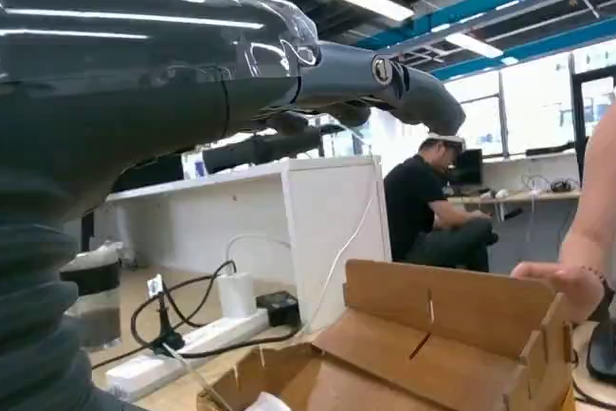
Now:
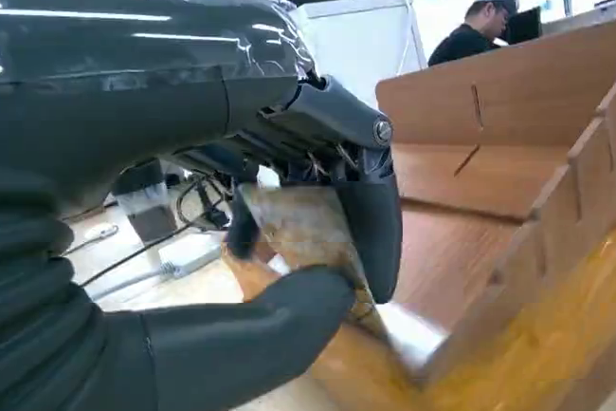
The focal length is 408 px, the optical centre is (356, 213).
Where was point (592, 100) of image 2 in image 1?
[507, 324]
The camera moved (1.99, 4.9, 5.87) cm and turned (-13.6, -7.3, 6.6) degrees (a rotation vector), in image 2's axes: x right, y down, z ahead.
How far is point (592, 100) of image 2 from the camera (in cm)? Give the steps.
In image 1: (507, 324)
Lens distortion: small
With the camera's turn undone = (507, 324) rotated by (13.6, 7.3, -6.6) degrees = (570, 207)
Parallax in y = 207 - 100 = 107 px
Pixels from centre = 207 - 213 = -6 px
Depth = (focal length · move down - pixels from centre · move ahead) / parallax = (408 · 4.9 - (-6) · 5.87) / 107 = (1999.2 - (-35.22)) / 107 = 2034.42 / 107 = 19.0 cm
